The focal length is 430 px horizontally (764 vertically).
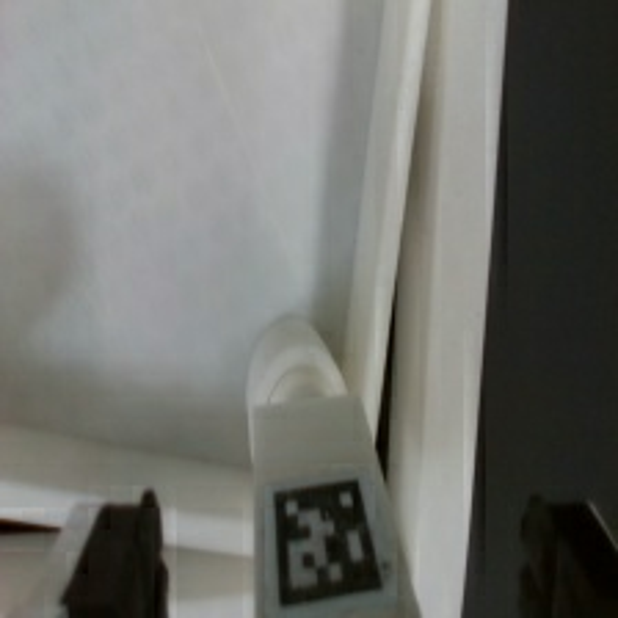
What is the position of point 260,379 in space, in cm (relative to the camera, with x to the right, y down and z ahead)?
(-1.9, 1.5, 15.4)

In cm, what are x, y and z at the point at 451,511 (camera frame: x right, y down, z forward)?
(4.8, 4.1, 15.4)

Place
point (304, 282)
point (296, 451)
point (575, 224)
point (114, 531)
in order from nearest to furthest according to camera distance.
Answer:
point (114, 531) → point (296, 451) → point (304, 282) → point (575, 224)

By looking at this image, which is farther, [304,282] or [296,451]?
[304,282]

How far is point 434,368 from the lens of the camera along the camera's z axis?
0.147 m

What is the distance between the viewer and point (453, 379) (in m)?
0.149

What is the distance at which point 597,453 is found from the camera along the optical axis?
19.9 centimetres

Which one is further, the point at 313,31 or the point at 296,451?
the point at 313,31

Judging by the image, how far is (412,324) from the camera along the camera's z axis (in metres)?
0.146

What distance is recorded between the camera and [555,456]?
0.194 metres

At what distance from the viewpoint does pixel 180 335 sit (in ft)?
0.511

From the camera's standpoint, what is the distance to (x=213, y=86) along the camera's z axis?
0.492ft

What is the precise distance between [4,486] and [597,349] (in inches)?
8.83

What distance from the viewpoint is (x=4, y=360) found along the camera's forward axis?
0.474 ft

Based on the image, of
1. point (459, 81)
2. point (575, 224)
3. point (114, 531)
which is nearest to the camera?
point (114, 531)

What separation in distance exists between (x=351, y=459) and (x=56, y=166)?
11.1 centimetres

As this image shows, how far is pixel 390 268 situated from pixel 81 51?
0.108 m

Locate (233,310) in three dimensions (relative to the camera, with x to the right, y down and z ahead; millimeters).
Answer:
(-29, 1, 159)

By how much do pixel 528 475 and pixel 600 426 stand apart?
3.7cm

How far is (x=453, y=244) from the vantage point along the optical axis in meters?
0.144

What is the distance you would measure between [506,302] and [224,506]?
0.399 ft

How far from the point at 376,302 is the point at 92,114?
0.326ft

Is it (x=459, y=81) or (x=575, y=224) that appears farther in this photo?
(x=575, y=224)
